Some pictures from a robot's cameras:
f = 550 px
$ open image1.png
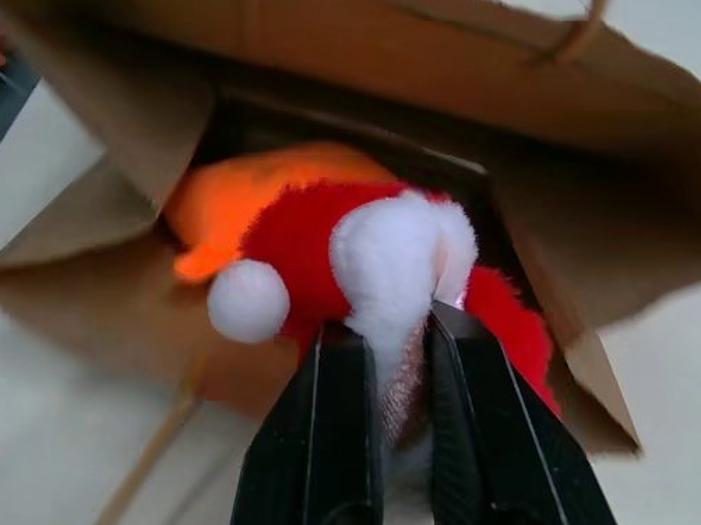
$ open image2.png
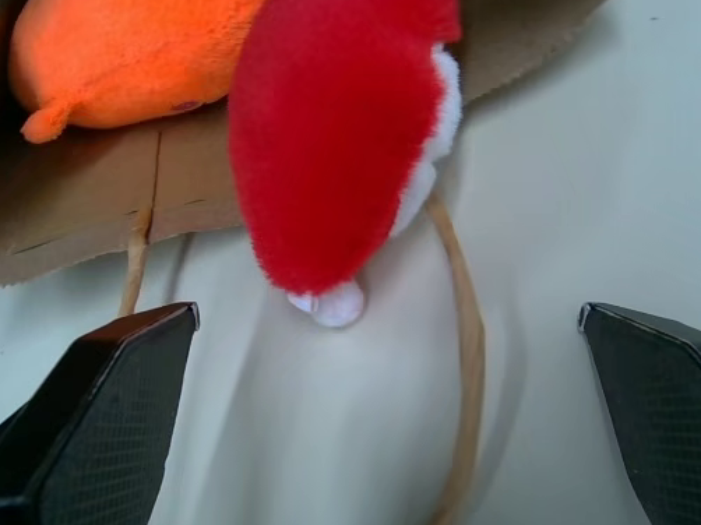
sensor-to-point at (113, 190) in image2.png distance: 15.0 cm.
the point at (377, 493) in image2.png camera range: 11.1 cm.
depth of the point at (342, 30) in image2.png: 9.7 cm.
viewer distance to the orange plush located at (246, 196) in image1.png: 19.2 cm.
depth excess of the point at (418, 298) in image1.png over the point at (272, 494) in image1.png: 2.6 cm.
